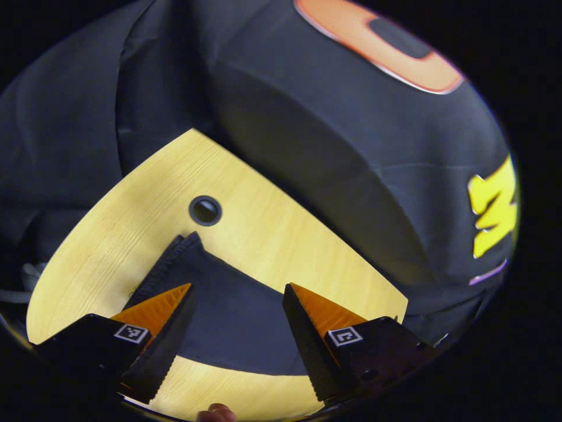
camera depth of the wooden table at (x=124, y=234)	0.18 m.
distance the spot at (x=274, y=158) to the spot at (x=204, y=236)	0.21 m.
the spot at (x=204, y=236) camera range	0.25 m.
the spot at (x=184, y=266) vs the spot at (x=205, y=218) nearer camera	The spot at (x=184, y=266).
